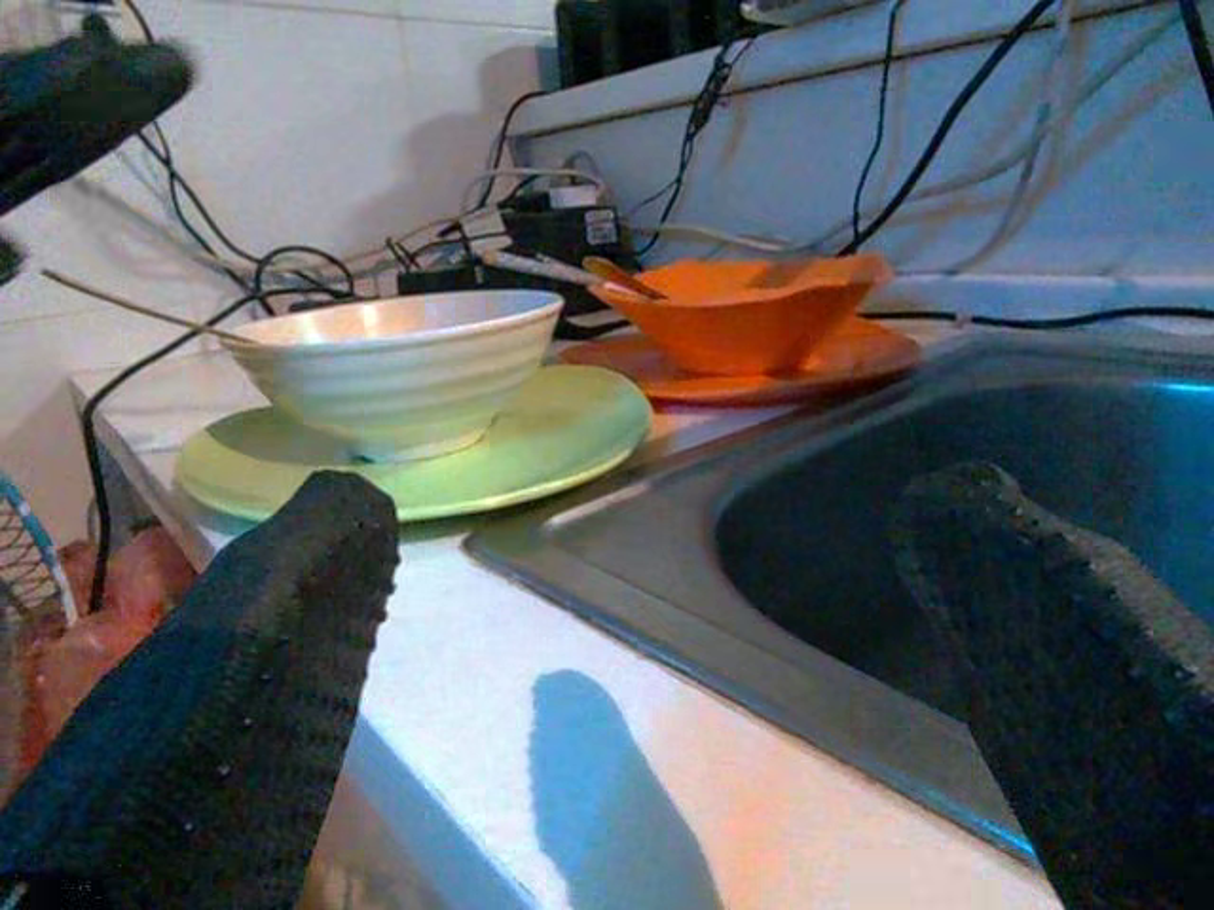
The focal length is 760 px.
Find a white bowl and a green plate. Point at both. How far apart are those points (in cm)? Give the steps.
White bowl: at (406, 378), depth ≈ 30.5 cm
Green plate: at (575, 421), depth ≈ 37.1 cm
Offset across the image ≈ 6.6 cm
Depth offset = 37.1 - 30.5 = 6.6 cm
Straight-line distance = √(offset across the image² + depth offset²) = √(6.6² + 6.6²) = 9.3 cm
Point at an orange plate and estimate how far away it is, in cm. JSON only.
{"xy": [862, 355], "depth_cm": 45.2}
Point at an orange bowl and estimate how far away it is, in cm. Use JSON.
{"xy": [755, 330], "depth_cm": 42.7}
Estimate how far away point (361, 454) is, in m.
0.349
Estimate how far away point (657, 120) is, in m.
0.766
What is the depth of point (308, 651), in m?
0.072
